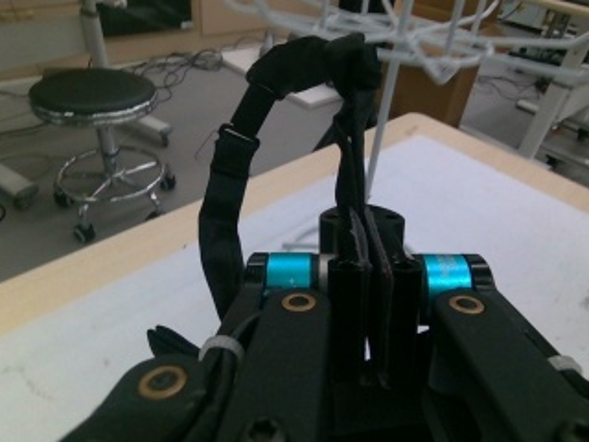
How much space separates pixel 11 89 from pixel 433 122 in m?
2.11

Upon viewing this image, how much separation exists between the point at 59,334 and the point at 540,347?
12.21 inches

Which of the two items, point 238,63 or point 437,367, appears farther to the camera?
point 238,63

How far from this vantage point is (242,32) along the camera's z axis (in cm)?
284.1

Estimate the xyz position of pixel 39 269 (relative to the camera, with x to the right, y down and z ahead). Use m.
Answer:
(-0.220, 0.042, 0.357)

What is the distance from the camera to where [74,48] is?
1.62m

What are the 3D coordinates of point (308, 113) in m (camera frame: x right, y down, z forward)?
(0.078, -0.583, 2.162)

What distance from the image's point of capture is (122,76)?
119.1 centimetres

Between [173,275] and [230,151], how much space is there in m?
0.23

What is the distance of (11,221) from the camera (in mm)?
1282

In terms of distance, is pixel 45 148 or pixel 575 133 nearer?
pixel 45 148

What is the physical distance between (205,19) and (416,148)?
249.3cm

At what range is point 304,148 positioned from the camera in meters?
1.86

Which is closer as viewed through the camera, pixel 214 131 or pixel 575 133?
pixel 214 131

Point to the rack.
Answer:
(383,113)

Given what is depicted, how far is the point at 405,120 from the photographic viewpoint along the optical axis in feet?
2.18

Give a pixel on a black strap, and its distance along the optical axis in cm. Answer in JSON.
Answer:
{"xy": [232, 185], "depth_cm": 13.6}

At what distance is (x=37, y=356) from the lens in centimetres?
27.5

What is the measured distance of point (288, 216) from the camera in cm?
41.1
